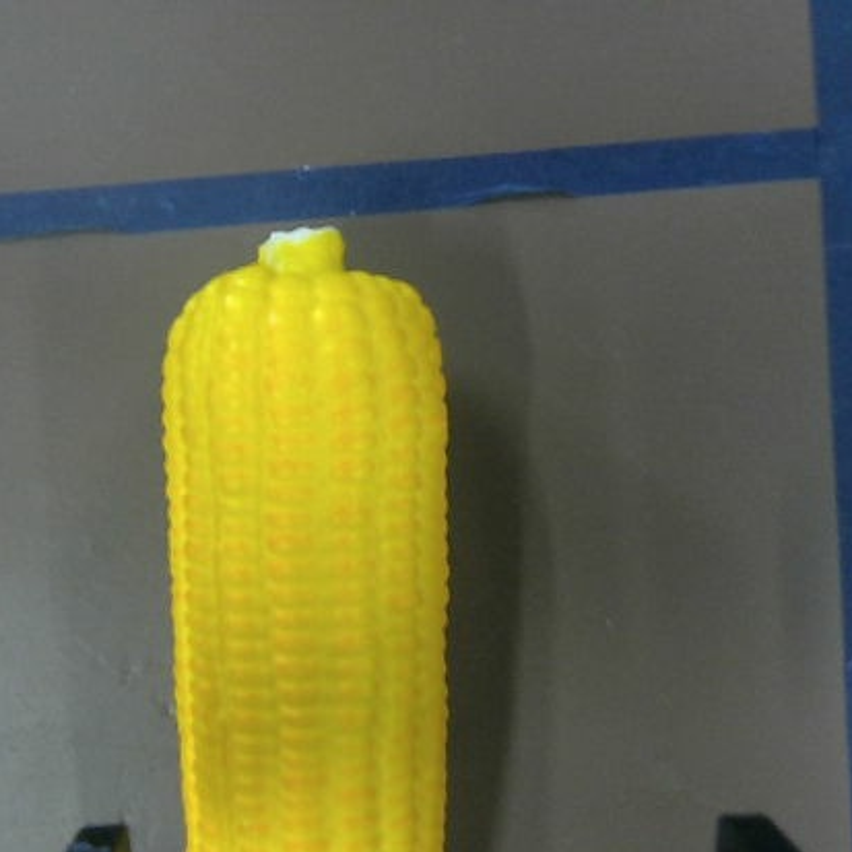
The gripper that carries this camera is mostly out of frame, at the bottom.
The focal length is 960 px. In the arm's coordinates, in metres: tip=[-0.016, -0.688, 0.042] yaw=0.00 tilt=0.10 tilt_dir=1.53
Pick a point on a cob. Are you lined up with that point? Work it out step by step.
Cob: at (304, 621)
Where the gripper would land: (418, 843)
Error right in the image ≈ -0.018 m
Error up in the image ≈ 0.039 m
Image right, in the arm's axes = (cos(yaw), sin(yaw)) = (cos(0.00), sin(0.00)) = (1.000, 0.000)
Image up, in the arm's axes = (-sin(yaw), cos(yaw)) = (0.000, 1.000)
Move = error right × image right + error up × image up = -0.018 × (1.000, 0.000) + 0.039 × (0.000, 1.000) = (-0.018, 0.039) m
New position = tip + move = (-0.016, -0.688) + (-0.018, 0.039) = (-0.034, -0.649) m
Length of the move = √((-0.018)² + 0.039²) = 0.043 m
Lined up (within 0.02 m)? 0.043 ≥ 0.02, so no
